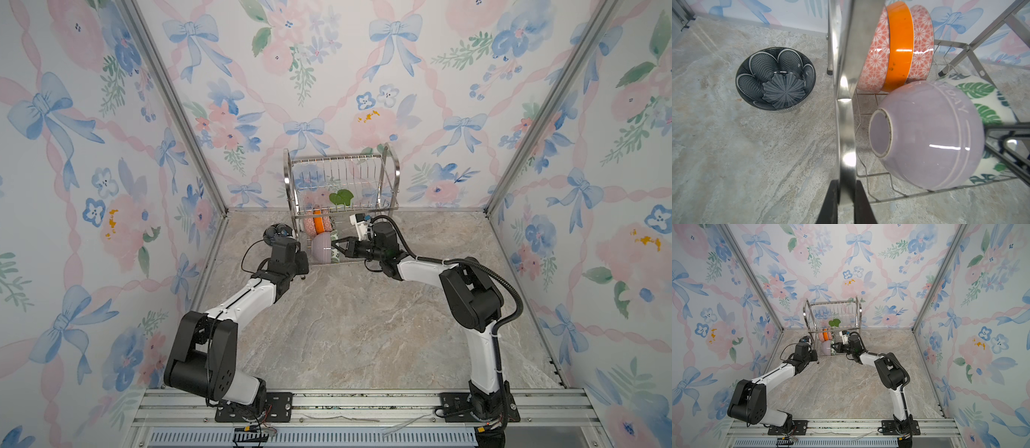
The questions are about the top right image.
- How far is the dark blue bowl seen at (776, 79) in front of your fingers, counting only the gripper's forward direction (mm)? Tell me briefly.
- Approx. 182 mm.
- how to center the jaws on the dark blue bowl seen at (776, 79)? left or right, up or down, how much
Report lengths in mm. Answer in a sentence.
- Shift it 133 mm left and 37 mm up.
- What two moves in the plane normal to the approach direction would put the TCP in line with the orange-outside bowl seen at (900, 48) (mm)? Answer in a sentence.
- Translate 63 mm right and 86 mm up.
